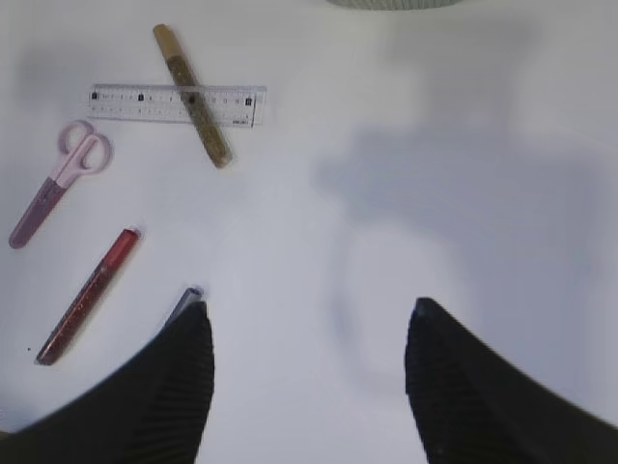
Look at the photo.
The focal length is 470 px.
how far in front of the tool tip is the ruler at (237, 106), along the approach Looks like 0.262 m.
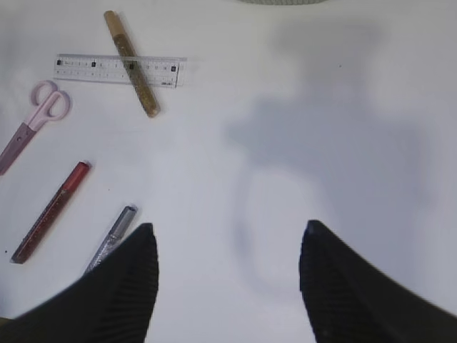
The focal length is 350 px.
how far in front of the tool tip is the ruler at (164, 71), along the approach Looks like 0.271 m.
